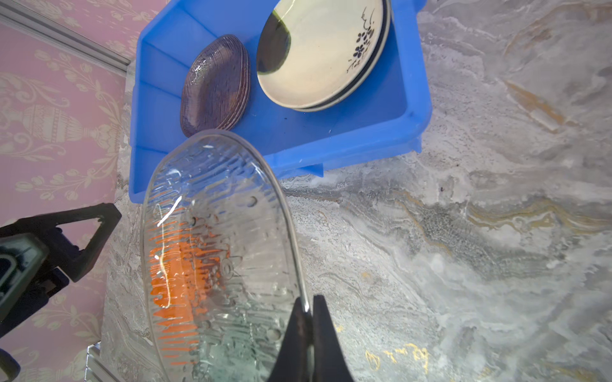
The distance between the camera and pixel 211,286 comes out to 0.140 metres.
Looking at pixel 399,345 and pixel 403,40, the one further back is pixel 399,345.
Judging by eye, pixel 472,129 is 0.186 metres from the camera.
The distance from the camera to pixel 219,83 is 0.339 metres.
Pixel 151,89 lies at roughly 0.326 metres from the camera.
The estimated distance from pixel 151,89 to pixel 219,83 is 0.100 metres.
Measured point to point, pixel 472,129 and pixel 382,310 are 0.175 metres apart.
The camera is separated from pixel 382,310 by 0.208 metres.
